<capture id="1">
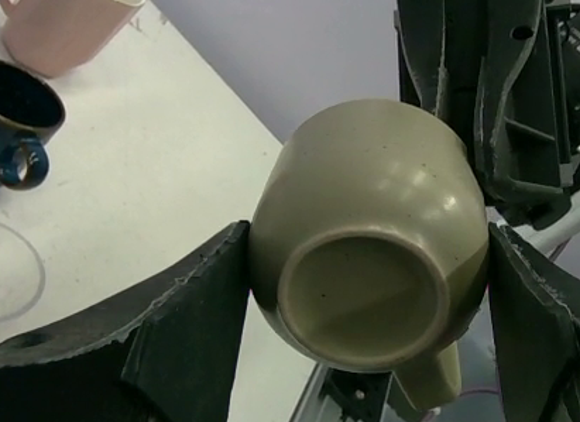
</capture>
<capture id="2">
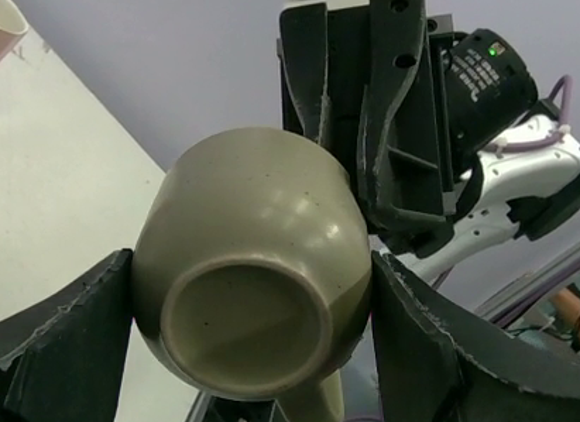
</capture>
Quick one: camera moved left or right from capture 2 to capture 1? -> Left
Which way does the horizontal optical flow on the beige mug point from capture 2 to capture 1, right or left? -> Right
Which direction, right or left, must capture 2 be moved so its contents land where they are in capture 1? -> Right
